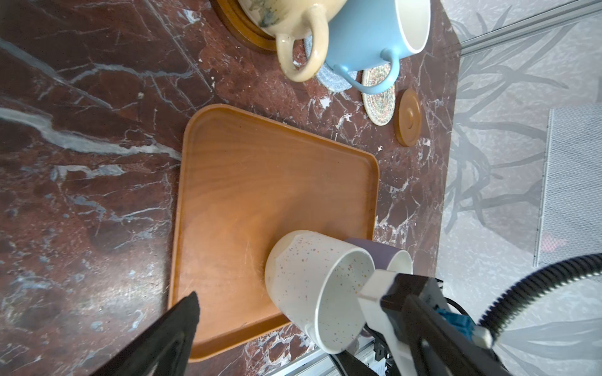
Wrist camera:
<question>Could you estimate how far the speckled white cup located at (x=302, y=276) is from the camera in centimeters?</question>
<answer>About 19.9 centimetres.</answer>
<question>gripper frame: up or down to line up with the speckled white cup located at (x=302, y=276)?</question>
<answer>Down.</answer>
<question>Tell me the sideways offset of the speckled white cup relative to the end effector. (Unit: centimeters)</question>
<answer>0.4 centimetres right.</answer>
